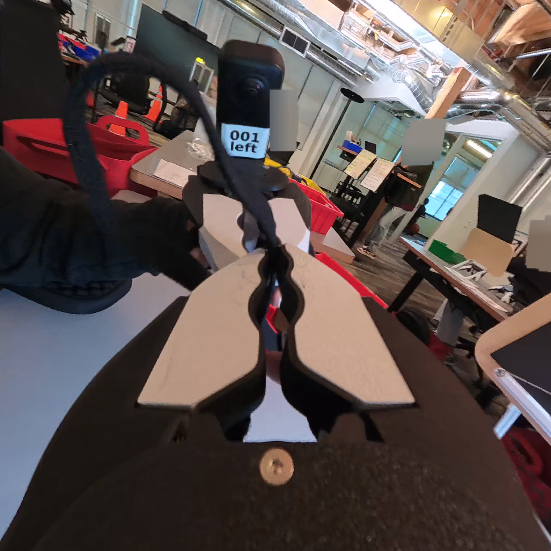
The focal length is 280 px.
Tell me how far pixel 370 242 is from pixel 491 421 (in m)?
2.788

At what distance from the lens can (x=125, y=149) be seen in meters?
1.060

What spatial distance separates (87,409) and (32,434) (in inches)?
10.90

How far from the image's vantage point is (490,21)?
3484 mm

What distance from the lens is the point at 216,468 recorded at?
0.050 meters

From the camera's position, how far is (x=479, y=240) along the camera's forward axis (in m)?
1.942

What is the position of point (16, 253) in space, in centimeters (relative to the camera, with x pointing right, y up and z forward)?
(-28.8, 2.5, 31.4)

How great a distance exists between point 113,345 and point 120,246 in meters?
0.127

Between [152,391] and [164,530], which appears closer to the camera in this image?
[164,530]

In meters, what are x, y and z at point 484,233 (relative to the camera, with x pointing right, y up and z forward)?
(1.424, 0.286, 1.897)

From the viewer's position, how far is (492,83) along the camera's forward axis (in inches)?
140.65

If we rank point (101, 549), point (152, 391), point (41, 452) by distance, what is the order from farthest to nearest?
point (41, 452), point (152, 391), point (101, 549)

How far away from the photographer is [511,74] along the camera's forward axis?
12.429 feet

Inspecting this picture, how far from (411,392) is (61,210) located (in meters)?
0.396

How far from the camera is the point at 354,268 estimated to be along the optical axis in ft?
11.725

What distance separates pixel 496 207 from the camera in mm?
1750

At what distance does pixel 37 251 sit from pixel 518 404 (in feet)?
2.083

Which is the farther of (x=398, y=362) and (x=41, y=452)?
(x=41, y=452)

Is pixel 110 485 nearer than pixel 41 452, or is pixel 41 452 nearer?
pixel 110 485

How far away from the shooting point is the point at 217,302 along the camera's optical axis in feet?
0.304

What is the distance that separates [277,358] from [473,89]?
18.273 feet

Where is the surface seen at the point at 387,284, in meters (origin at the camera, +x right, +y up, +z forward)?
(1.438, -0.114, 3.595)

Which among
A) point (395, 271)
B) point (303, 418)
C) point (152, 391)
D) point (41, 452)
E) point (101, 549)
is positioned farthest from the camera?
point (395, 271)
